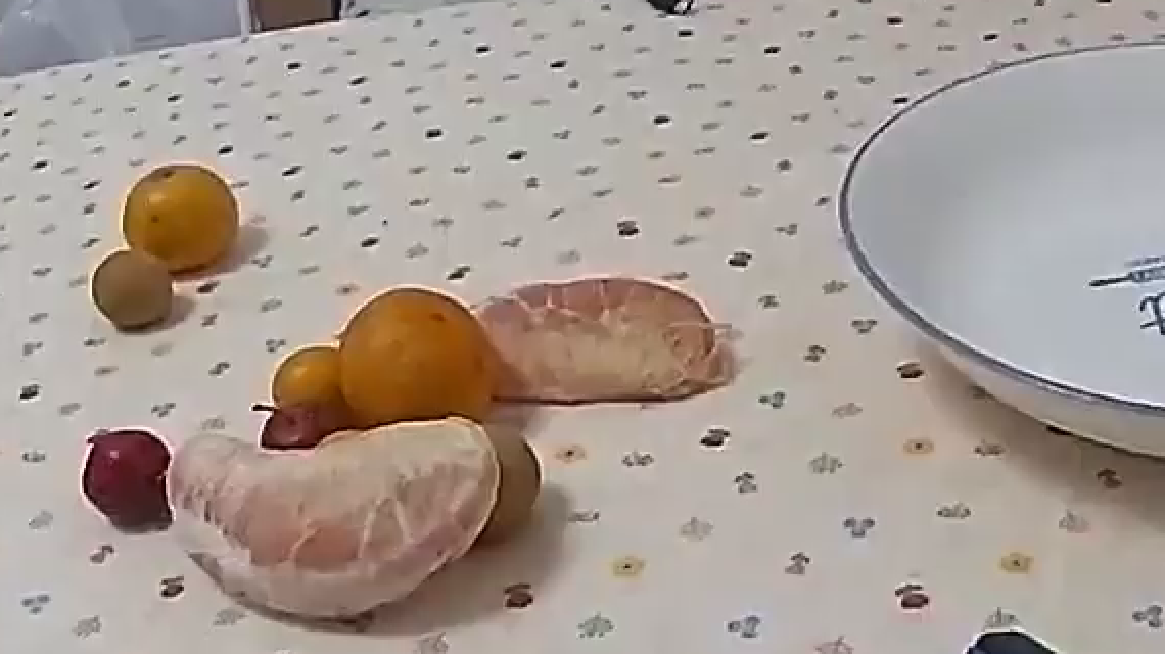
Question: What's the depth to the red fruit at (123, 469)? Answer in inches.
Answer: 14.7 in.

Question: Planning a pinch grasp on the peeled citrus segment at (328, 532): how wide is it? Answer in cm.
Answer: 3.9 cm.

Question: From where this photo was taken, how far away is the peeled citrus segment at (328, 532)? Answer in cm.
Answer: 32.4 cm.

